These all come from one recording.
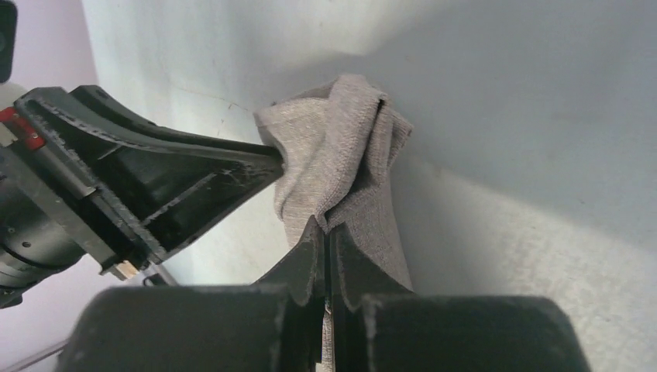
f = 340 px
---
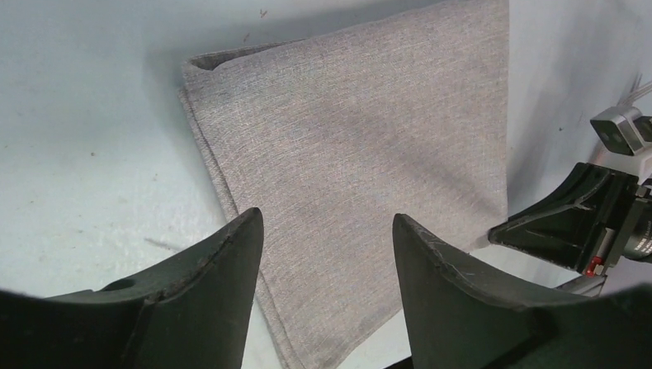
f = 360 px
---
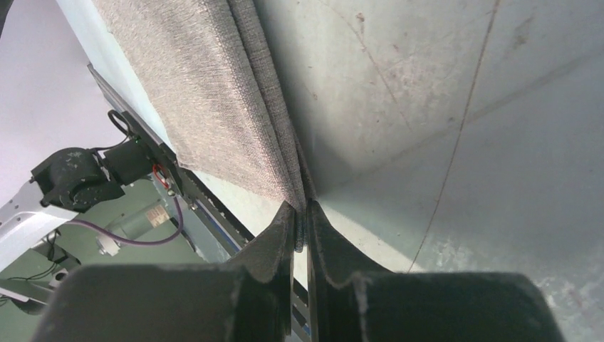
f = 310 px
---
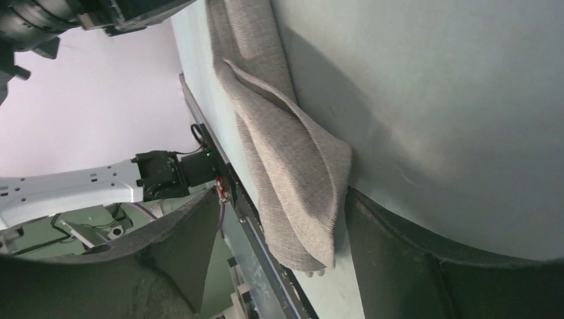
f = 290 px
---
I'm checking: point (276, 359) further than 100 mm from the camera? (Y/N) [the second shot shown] Y
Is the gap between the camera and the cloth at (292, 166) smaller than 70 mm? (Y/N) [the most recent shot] N
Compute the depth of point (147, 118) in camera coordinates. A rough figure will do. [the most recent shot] 779 mm
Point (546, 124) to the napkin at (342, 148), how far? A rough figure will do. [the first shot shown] 76 mm
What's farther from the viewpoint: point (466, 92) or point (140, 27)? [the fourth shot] point (140, 27)
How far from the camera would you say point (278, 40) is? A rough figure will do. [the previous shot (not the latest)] 113 mm
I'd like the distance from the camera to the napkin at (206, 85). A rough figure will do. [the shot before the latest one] 156 mm
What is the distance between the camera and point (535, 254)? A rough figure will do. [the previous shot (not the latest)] 79 mm
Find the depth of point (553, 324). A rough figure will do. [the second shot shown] 46 mm
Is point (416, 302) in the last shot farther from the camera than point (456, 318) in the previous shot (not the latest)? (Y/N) Y
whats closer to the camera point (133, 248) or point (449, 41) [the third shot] point (449, 41)
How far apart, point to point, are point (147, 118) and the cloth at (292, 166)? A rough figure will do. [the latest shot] 749 mm
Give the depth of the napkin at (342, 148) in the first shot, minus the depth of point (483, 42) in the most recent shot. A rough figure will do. 58 mm
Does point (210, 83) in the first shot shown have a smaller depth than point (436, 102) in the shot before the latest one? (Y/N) N
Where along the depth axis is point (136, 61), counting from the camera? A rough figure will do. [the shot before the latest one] 255 mm
